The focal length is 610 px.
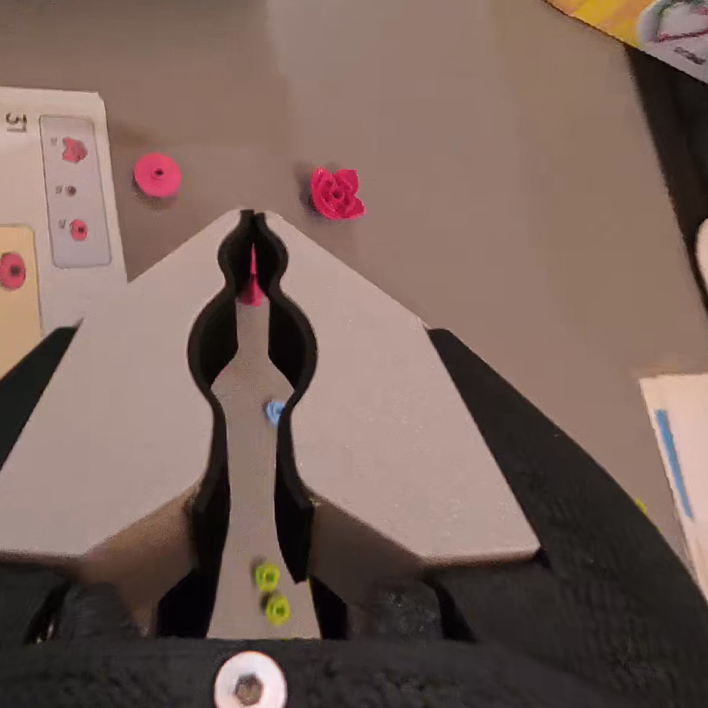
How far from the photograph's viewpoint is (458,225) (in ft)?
0.846

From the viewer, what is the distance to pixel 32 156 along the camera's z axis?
0.558ft

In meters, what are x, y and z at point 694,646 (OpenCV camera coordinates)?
(0.030, 0.026, 0.067)

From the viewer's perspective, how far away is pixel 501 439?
0.084m

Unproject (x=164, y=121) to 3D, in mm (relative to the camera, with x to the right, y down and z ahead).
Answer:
(-68, -84, 199)

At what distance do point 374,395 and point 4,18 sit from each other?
191 millimetres

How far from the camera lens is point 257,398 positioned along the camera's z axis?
7.90 inches

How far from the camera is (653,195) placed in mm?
323

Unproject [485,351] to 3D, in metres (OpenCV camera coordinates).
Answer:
(0.048, -0.004, 0.252)

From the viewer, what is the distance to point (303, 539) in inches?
3.04

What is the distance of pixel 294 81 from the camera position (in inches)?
9.05

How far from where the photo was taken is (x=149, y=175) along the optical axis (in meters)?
0.190

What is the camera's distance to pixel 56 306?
6.47 inches
